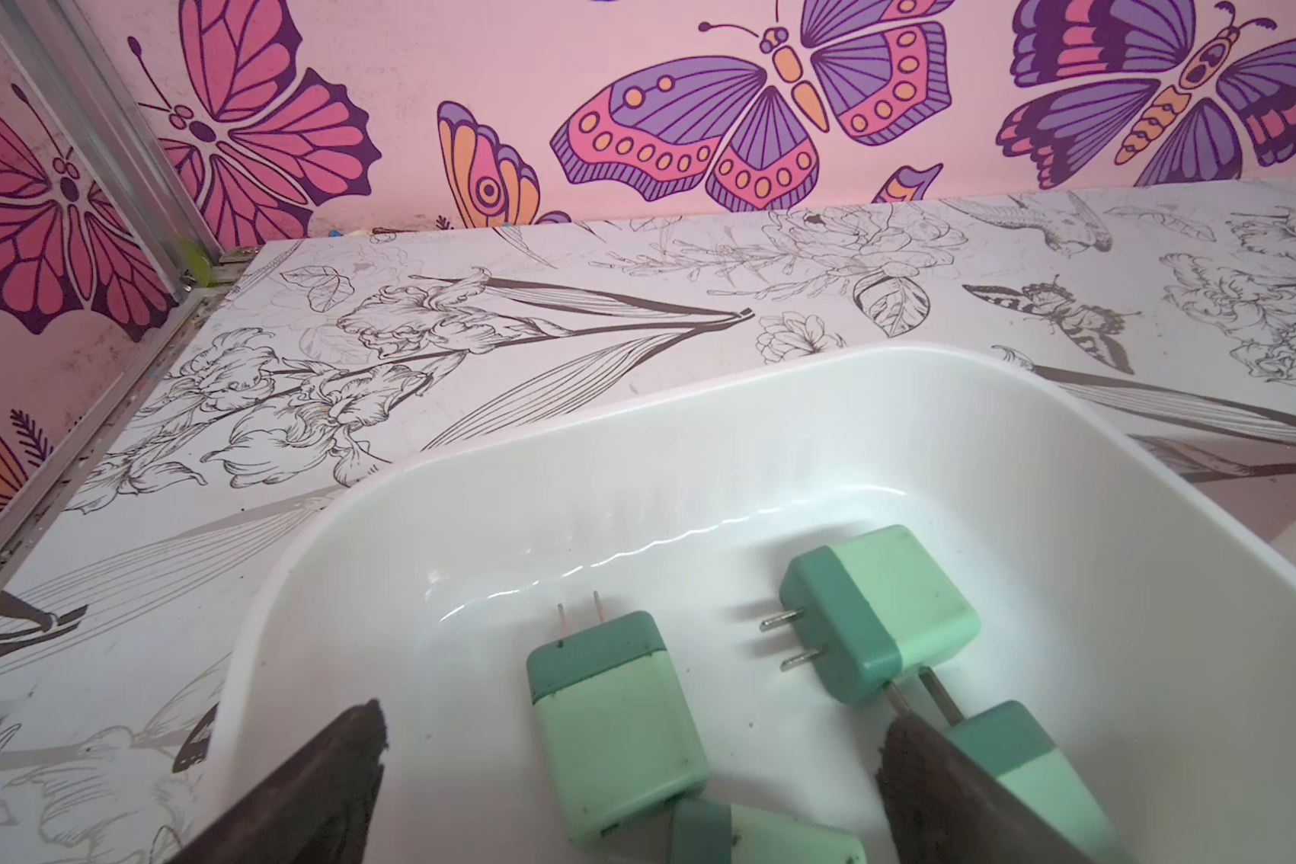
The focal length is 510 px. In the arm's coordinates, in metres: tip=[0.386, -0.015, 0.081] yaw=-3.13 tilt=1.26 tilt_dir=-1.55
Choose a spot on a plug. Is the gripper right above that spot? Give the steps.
Plug: at (878, 614)
Going straight down, the gripper lands at: (638, 808)
Error right in the picture ≈ 0.075 m
Error up in the picture ≈ 0.047 m
Picture right, in the arm's axes = (cos(yaw), sin(yaw)) = (cos(-3.13), sin(-3.13)) = (-1.000, -0.012)
Picture up, in the arm's axes = (-sin(yaw), cos(yaw)) = (0.012, -1.000)
Move = error right * picture right + error up * picture up = 0.075 * (-1.000, -0.012) + 0.047 * (0.012, -1.000) = (-0.074, -0.048) m
Target = tip + move = (0.386, -0.015) + (-0.074, -0.048) = (0.312, -0.063) m
Length of the move = sqrt((-0.074)^2 + (-0.048)^2) = 0.088 m
Lined up (within 0.02 m)? 0.088 >= 0.02, so no
